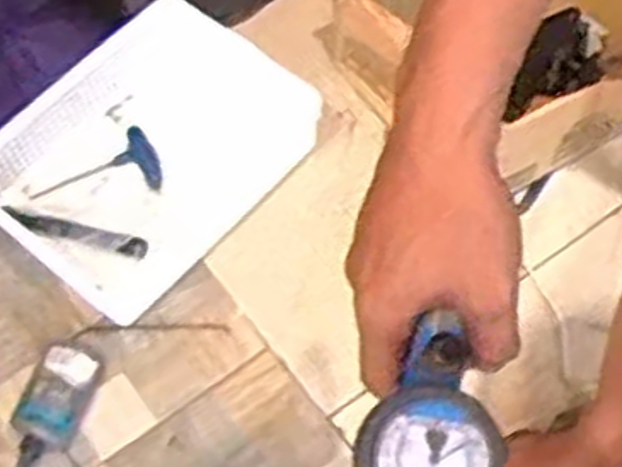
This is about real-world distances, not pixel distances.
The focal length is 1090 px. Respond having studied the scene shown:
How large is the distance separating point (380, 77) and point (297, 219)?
213 millimetres

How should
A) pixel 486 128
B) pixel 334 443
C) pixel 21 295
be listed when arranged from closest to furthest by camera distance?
pixel 486 128 < pixel 334 443 < pixel 21 295

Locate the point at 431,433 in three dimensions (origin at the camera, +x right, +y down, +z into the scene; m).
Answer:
(0.051, 0.084, 0.461)

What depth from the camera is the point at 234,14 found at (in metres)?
1.34

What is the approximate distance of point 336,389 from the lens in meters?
1.11

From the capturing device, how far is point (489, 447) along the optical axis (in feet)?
1.52

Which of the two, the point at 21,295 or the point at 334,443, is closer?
the point at 334,443

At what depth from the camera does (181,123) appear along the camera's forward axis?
1.23 meters

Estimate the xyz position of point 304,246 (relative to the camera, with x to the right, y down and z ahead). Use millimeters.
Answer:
(-7, 14, 1192)

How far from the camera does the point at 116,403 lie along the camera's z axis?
1097 mm

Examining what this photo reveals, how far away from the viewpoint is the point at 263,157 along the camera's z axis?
1224mm

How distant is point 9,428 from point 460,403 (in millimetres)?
712

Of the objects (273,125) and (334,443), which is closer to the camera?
(334,443)

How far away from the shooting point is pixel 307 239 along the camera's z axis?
119.7 centimetres

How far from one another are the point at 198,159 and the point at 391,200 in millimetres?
769

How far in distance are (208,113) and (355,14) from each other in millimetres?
201

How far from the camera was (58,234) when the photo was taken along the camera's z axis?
1171mm

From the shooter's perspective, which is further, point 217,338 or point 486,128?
point 217,338

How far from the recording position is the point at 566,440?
1.02 metres

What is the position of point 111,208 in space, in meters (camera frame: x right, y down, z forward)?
(-0.219, -0.027, 1.201)

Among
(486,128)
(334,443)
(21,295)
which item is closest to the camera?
(486,128)

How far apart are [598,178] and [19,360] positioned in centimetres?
65.8

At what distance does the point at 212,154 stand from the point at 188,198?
5.8 cm
